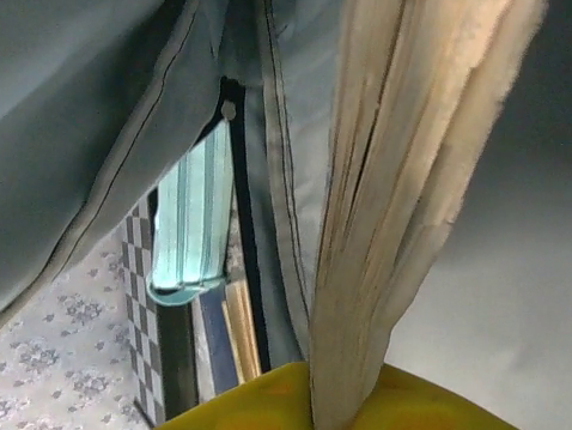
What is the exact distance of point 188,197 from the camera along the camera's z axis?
0.447 m

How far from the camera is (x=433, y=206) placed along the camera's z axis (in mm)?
65

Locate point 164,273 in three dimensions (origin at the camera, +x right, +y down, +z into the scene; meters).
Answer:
(-0.118, 0.058, 0.471)

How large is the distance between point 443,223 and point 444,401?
29 mm

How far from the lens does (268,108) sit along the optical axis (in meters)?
0.280

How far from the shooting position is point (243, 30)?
0.972ft

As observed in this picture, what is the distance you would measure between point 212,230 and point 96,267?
368 millimetres

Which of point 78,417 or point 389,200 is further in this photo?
point 78,417

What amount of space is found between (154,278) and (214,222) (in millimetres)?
85

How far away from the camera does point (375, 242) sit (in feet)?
0.219

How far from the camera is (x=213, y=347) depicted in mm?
517

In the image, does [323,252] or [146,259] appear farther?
[146,259]

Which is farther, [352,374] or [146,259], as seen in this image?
[146,259]

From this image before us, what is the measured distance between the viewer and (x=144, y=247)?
24.15 inches

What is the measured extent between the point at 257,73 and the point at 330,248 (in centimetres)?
24.1

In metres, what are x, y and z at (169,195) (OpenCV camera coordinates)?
(-0.108, -0.018, 0.448)

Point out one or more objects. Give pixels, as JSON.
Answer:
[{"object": "book", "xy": [420, 102]}]

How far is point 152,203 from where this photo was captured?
0.566 m
